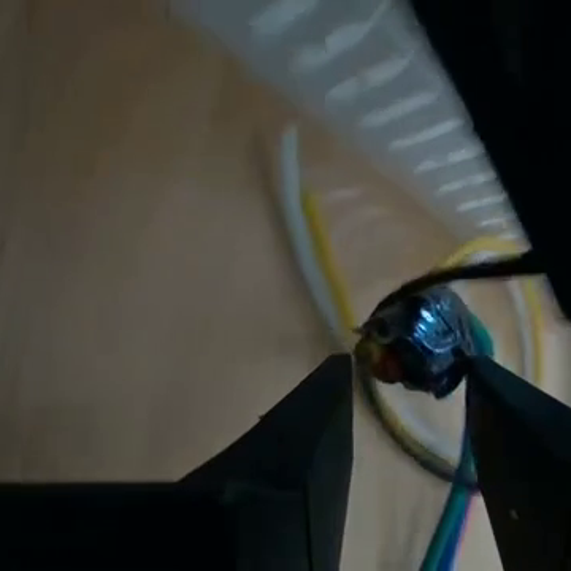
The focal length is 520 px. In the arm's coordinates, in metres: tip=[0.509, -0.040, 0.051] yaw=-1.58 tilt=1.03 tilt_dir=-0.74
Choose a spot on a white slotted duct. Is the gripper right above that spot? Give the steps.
White slotted duct: pixel (341, 53)
Spot straight below the gripper: (404, 374)
Offset right in the image ≈ -0.015 m
Offset up in the image ≈ 0.078 m
Image right, in the arm's axes = (cos(yaw), sin(yaw)) = (cos(-1.58), sin(-1.58)) = (-0.009, -1.000)
Image up, in the arm's axes = (-sin(yaw), cos(yaw)) = (1.000, -0.009)
Move = offset right * image right + offset up * image up = -0.015 * (-0.009, -1.000) + 0.078 * (1.000, -0.009) = (0.078, 0.014) m
Target = tip + move = (0.509, -0.040) + (0.078, 0.014) = (0.587, -0.026) m
Length of the move = sqrt(0.078^2 + 0.014^2) = 0.079 m
Lined up (within 0.02 m)? 0.079 >= 0.02, so no
